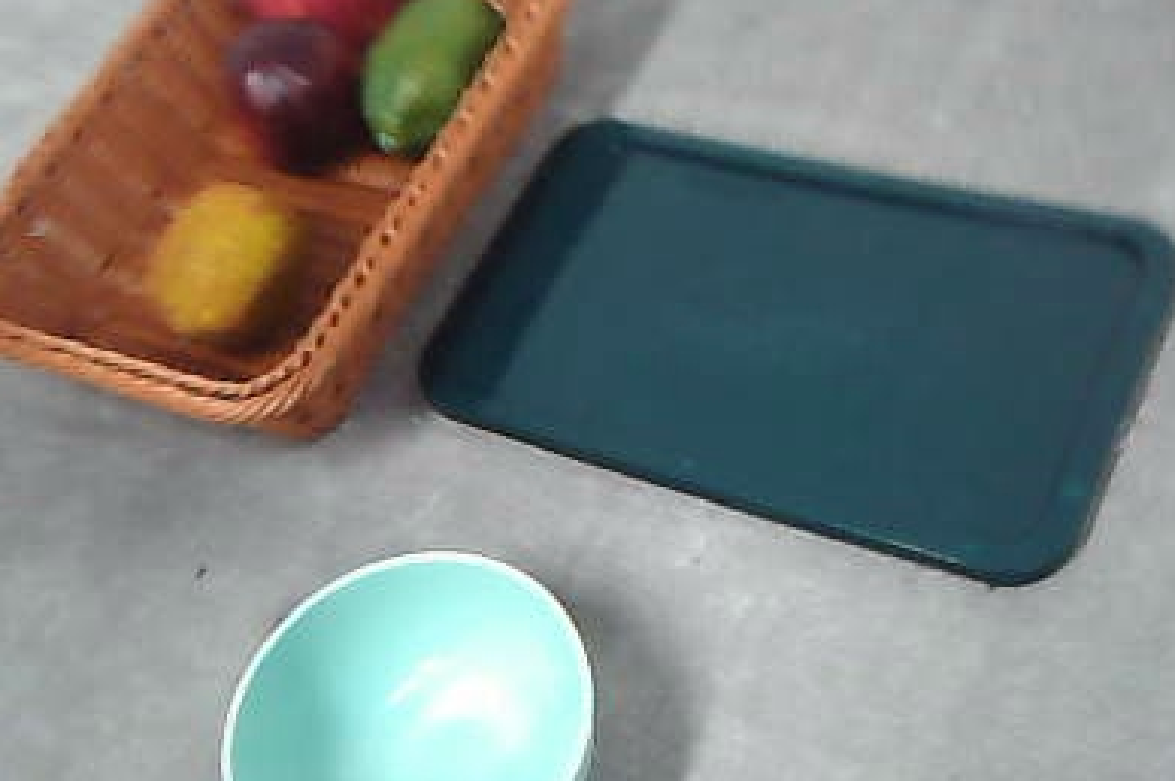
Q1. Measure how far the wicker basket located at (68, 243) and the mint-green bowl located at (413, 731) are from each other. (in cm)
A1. 28.4 cm

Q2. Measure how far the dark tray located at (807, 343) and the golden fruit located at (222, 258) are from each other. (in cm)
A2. 23.0 cm

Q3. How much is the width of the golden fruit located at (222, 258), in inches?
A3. 2.1 in

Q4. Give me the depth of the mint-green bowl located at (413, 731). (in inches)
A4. 18.9 in

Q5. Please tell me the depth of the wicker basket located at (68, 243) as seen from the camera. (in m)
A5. 0.599 m

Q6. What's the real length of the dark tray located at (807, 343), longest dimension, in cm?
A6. 27.1 cm

